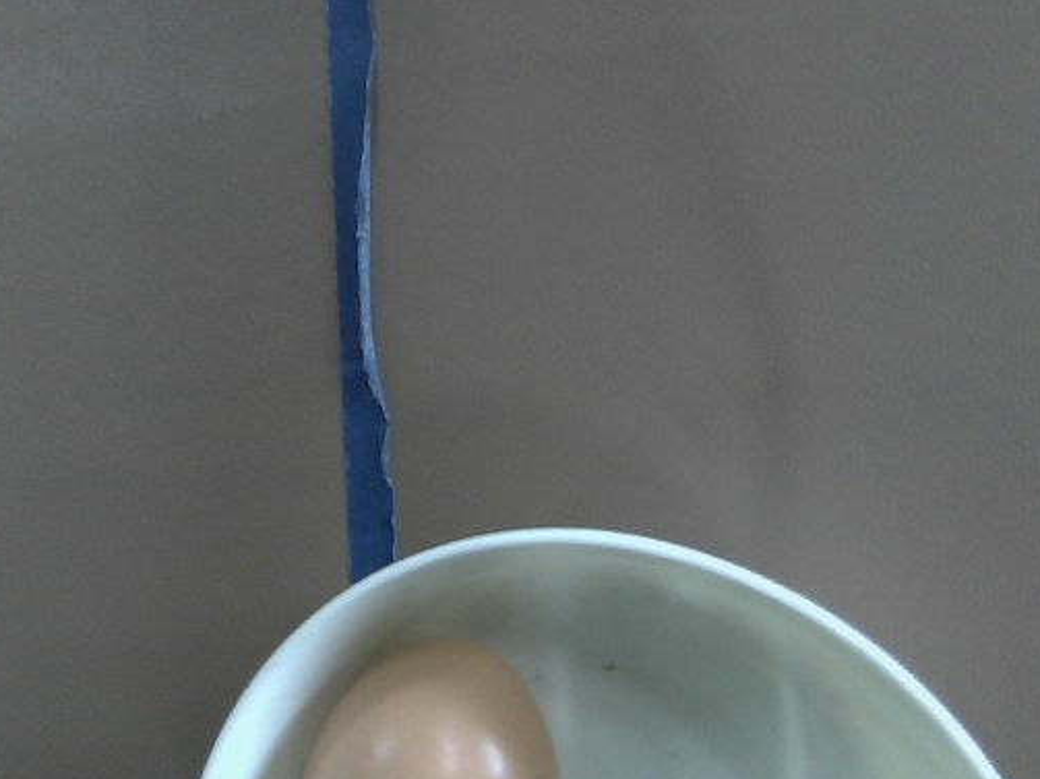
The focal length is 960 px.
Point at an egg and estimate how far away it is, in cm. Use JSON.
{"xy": [433, 755], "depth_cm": 14.7}
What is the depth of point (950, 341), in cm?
16.4
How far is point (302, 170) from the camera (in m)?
0.198
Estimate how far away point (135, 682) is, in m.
0.205
